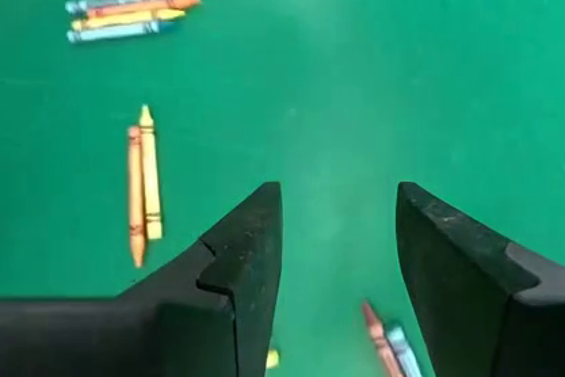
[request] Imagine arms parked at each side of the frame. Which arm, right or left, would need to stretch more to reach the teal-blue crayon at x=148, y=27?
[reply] right
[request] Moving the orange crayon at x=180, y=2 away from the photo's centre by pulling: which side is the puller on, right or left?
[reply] left
